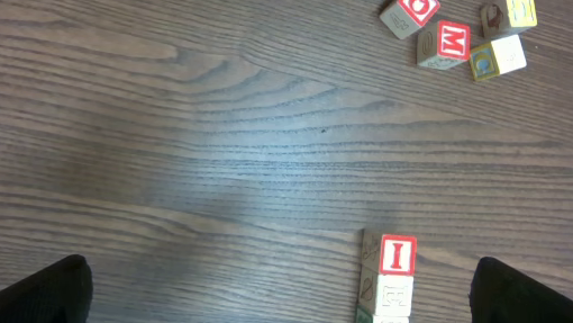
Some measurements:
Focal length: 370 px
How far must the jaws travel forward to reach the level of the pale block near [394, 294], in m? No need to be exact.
0.13 m
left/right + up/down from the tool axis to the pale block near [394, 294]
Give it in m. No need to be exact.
right: 0.09 m / down: 0.15 m
